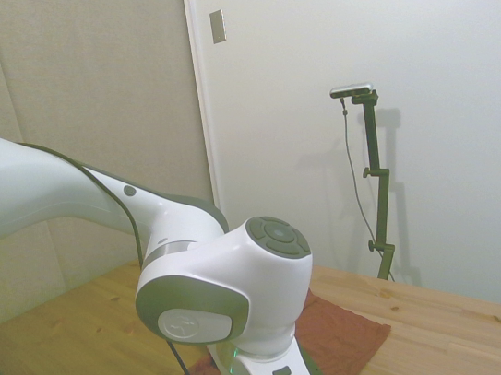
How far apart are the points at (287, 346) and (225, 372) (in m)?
0.124
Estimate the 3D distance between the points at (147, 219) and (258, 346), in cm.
19.1
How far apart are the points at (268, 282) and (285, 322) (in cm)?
5.7
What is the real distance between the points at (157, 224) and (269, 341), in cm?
18.2
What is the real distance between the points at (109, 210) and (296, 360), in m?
0.270
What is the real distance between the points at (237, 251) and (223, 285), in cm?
3.4
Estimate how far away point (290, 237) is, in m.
0.358
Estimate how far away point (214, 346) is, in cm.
49.6
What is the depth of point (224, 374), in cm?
47.6
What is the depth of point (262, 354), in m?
0.384
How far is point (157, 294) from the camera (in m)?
0.331
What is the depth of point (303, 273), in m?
0.346
